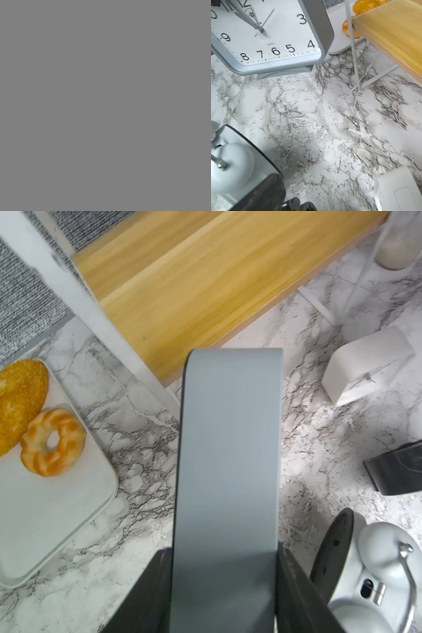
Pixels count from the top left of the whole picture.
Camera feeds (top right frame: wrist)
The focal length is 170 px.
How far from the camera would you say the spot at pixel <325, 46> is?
0.20 metres.
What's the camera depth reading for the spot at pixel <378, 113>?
0.35 metres.
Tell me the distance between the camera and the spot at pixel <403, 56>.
0.20 metres.
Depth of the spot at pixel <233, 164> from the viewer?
0.24 metres.
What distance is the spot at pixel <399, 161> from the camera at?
0.28 metres.
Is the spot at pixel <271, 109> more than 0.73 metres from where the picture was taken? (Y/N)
N.
